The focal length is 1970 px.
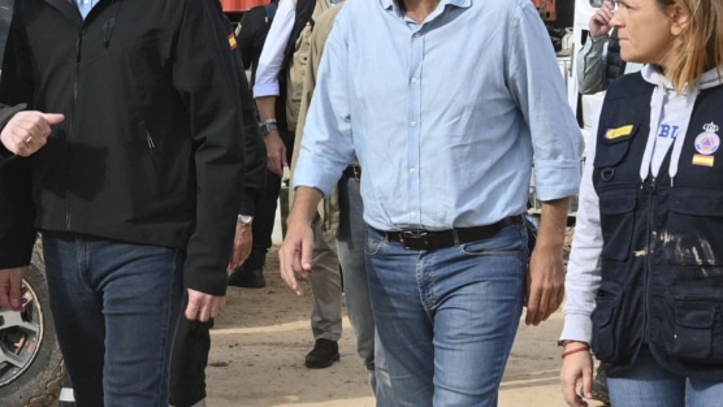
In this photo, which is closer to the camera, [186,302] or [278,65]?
[186,302]

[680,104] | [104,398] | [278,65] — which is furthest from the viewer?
[278,65]

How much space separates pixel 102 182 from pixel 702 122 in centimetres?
152

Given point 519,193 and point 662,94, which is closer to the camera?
point 662,94

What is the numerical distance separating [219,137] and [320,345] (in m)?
5.22

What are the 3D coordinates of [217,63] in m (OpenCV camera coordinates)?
(-0.35, -0.35, 4.83)

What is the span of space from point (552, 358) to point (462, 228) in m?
5.52

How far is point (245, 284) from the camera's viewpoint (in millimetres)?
11277

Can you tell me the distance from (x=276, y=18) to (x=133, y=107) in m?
4.77

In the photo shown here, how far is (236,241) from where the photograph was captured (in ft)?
16.5

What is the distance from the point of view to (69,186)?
4.83m

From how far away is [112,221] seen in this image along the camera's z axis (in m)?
4.78

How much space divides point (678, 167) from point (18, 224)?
184 cm

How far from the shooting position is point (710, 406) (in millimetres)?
4031

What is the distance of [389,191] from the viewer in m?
4.94

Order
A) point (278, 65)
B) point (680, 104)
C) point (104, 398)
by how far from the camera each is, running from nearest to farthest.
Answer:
point (680, 104) < point (104, 398) < point (278, 65)

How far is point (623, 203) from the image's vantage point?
4.14 m

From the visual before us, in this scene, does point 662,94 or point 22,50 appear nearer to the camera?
point 662,94

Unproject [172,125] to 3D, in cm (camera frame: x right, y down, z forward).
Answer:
(-47, -19, 486)

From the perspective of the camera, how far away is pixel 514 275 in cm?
489

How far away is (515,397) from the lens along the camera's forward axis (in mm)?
9135

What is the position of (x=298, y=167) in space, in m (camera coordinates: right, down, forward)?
(-0.17, -0.10, 5.22)

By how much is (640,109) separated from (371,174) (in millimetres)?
1032
